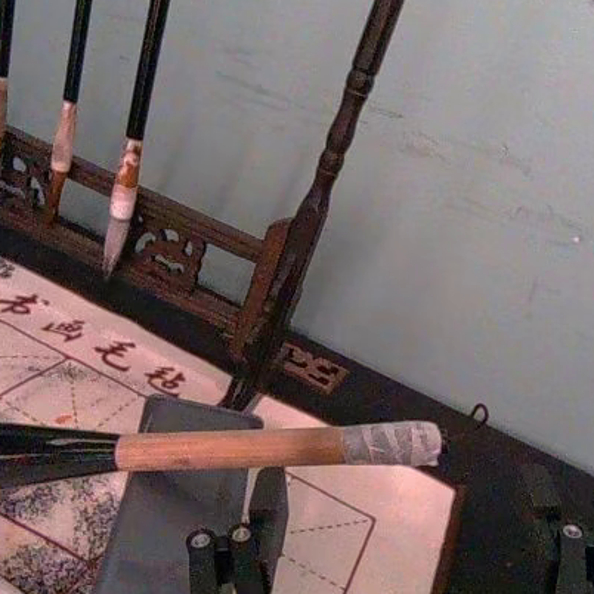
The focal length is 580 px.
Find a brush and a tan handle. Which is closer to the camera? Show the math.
Brush: at (129, 173), depth: about 30.2 cm
Tan handle: at (411, 441), depth: about 19.5 cm
Depths: 19.5 < 30.2
Closer: tan handle
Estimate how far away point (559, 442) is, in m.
0.435
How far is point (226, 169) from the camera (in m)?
0.432
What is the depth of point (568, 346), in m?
0.409
